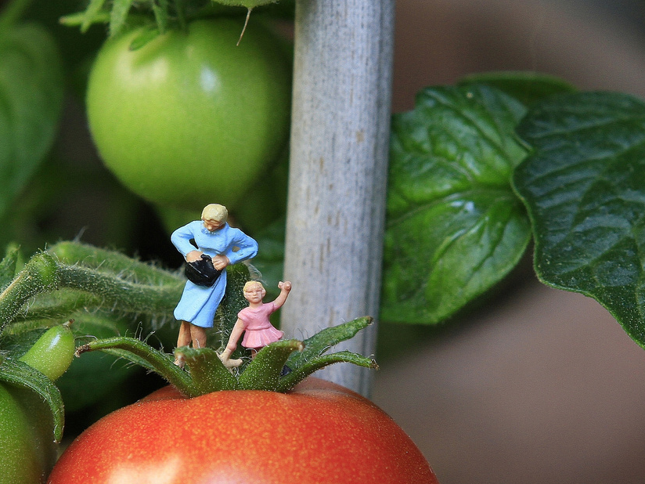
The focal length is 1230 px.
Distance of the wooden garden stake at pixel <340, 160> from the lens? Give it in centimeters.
approx. 17.5 centimeters
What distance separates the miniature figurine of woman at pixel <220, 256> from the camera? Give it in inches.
approx. 6.3 inches
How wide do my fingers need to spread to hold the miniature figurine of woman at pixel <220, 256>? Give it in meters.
approx. 0.009 meters
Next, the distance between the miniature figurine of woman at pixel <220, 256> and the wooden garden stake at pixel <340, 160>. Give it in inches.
approx. 1.1 inches
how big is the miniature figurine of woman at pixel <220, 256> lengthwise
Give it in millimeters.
approx. 21 millimeters
